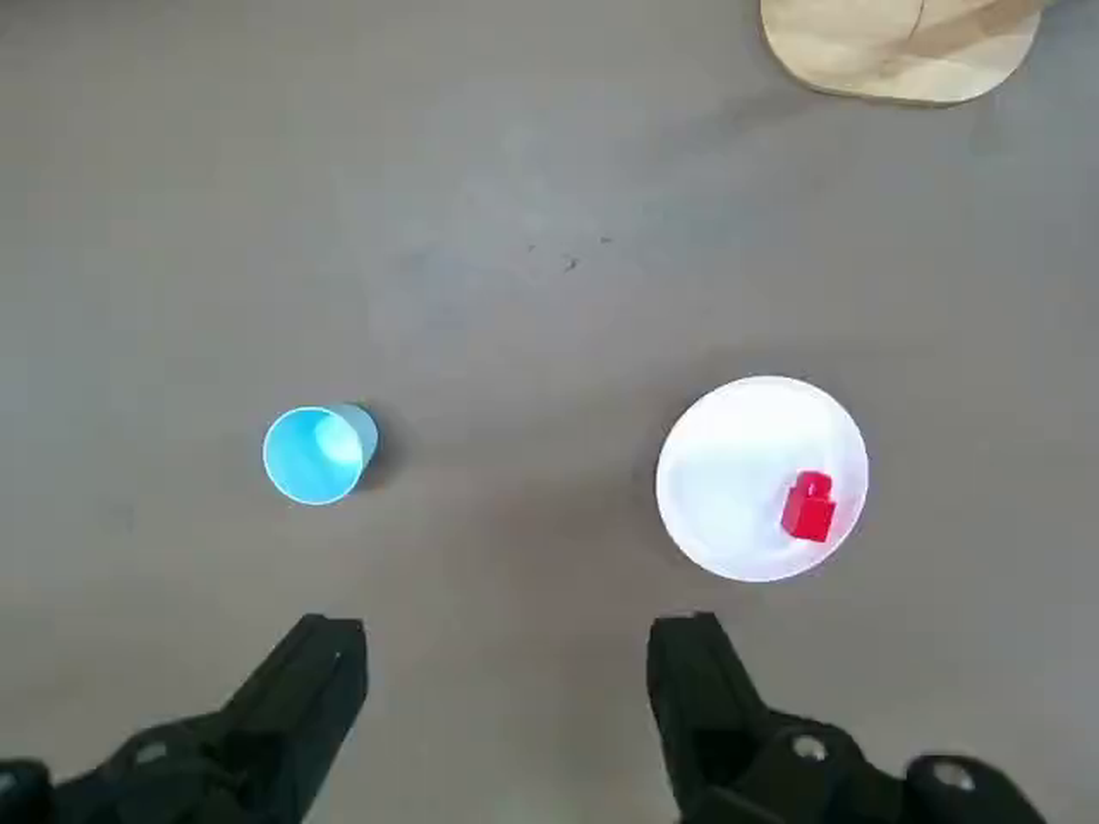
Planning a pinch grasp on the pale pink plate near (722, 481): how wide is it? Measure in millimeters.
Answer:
~186 millimeters
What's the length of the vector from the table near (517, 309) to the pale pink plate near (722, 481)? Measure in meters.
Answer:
~0.232 meters
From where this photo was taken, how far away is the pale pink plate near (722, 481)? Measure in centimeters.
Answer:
~58.4 centimeters
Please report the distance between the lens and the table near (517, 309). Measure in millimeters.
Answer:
~564 millimeters
